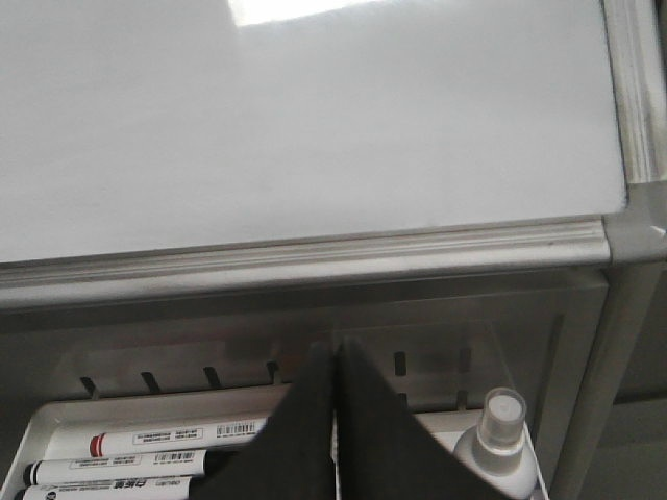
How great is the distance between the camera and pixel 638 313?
24.9 centimetres

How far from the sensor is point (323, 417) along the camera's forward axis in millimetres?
82

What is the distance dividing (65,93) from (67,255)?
0.072 m

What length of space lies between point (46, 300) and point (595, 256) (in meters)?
0.241

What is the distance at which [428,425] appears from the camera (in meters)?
0.316

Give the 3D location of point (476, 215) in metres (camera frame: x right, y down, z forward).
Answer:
(0.060, -0.010, 0.219)

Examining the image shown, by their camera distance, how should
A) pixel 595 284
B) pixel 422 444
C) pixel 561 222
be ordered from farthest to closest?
1. pixel 595 284
2. pixel 561 222
3. pixel 422 444

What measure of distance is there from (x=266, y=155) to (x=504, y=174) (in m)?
0.104

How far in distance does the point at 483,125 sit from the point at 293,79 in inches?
3.33

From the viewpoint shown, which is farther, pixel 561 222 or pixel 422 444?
pixel 561 222

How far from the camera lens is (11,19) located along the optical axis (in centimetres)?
23.0

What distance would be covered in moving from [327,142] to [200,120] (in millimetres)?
57

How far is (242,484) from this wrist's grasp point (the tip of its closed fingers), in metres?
0.055

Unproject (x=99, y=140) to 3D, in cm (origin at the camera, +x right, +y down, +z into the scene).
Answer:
(-10.5, -4.4, 22.7)

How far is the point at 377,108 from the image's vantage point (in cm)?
22.2

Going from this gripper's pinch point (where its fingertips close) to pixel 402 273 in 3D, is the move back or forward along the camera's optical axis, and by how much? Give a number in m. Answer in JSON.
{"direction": "forward", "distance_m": 0.103}

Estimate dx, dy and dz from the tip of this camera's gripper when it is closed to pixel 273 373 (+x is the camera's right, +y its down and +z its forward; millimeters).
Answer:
(-42, 55, 213)

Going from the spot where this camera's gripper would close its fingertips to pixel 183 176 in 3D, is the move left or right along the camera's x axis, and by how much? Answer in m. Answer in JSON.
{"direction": "left", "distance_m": 0.068}

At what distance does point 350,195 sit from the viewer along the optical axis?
0.222 meters

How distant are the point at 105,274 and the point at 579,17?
23.6 centimetres

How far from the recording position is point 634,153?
21.1cm

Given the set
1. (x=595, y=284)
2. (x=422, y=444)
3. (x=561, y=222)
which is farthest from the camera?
(x=595, y=284)

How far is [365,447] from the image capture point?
7.3 cm

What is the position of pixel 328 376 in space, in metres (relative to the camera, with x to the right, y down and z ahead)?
(-0.002, 0.026, 0.095)

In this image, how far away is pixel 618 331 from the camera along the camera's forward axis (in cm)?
26.1

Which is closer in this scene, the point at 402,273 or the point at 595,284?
the point at 402,273
